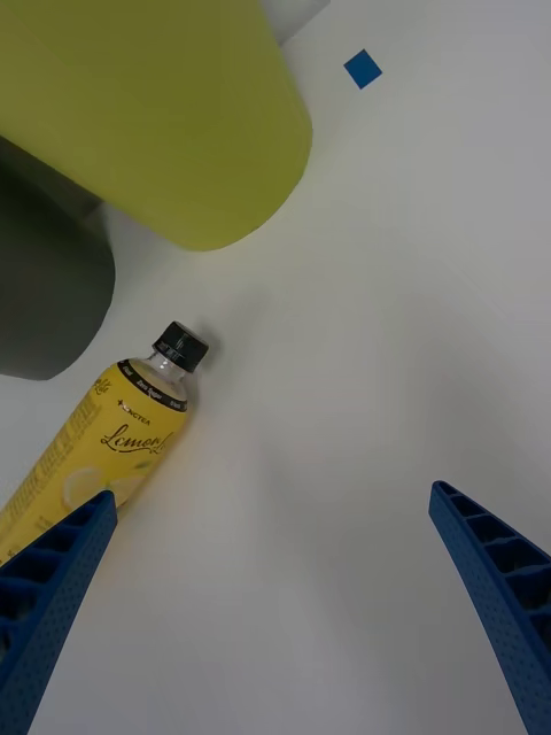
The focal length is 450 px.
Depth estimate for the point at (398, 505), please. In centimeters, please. 22.9 centimeters.
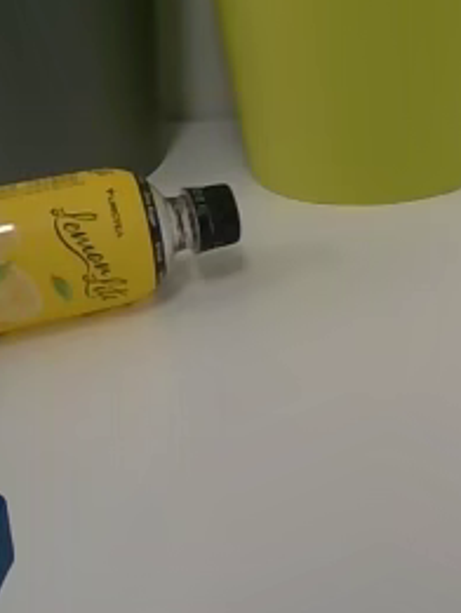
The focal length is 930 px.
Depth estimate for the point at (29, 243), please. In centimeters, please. 40.1 centimeters.
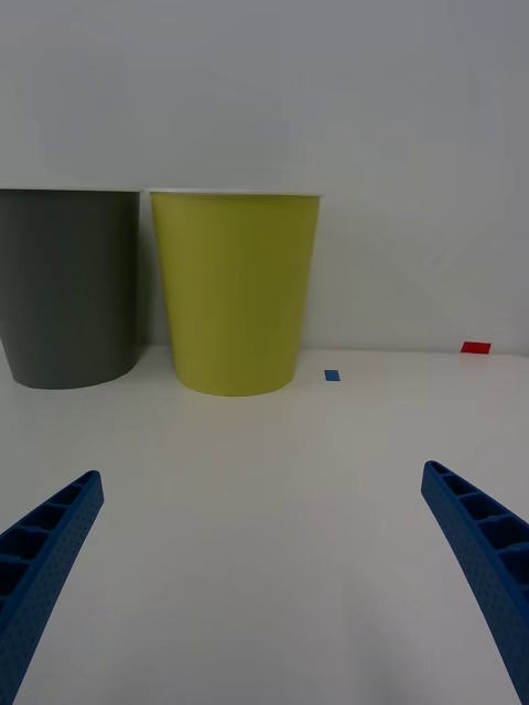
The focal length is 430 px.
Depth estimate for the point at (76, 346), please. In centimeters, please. 50.3 centimeters.
